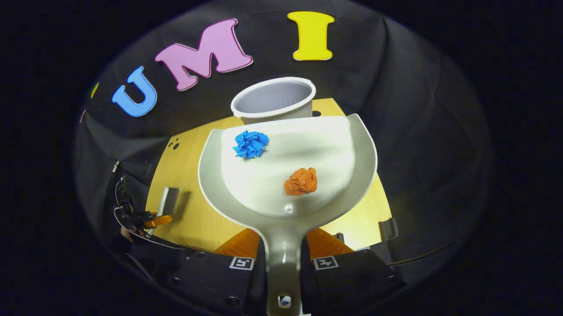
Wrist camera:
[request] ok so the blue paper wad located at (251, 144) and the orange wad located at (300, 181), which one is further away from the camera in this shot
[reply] The blue paper wad is further.
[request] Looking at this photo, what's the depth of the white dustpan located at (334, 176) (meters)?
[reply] It's roughly 0.155 meters from the lens.
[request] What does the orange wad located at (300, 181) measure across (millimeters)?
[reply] That'd be about 38 millimeters.
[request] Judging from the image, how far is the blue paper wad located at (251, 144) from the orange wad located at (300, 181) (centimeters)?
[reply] Around 8.2 centimeters.
